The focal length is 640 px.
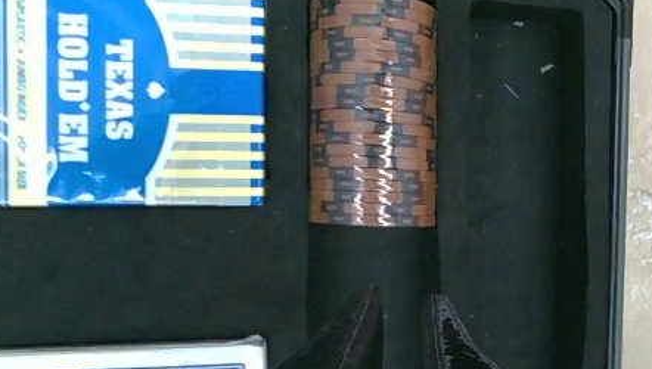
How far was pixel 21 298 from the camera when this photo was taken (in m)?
0.199

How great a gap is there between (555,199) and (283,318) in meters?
0.106

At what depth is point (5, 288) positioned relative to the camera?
7.81 inches

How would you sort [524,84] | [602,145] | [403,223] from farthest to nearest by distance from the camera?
[524,84]
[602,145]
[403,223]

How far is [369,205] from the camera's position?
18.6 cm

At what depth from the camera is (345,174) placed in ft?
0.617

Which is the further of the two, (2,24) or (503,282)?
(503,282)

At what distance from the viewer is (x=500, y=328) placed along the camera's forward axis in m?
0.228

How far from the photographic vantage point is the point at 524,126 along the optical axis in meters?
0.227

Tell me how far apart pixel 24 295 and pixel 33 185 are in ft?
0.109

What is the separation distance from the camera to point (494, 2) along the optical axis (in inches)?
8.11

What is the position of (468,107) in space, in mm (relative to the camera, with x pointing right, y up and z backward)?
(47, 25, -203)

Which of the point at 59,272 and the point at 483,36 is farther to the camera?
the point at 483,36

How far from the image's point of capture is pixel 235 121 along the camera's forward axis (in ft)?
0.634

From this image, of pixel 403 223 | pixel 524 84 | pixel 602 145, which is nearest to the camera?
pixel 403 223

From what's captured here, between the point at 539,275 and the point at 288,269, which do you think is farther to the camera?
the point at 539,275

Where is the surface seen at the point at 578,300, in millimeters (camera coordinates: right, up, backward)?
(89, -41, -212)

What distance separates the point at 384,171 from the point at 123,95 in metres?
0.077

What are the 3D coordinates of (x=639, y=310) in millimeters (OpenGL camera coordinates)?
(139, -56, -262)

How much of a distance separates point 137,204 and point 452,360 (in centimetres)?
12.3

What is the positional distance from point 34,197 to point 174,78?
50 mm

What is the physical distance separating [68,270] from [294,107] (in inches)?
3.19

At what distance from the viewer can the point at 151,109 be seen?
0.192 metres
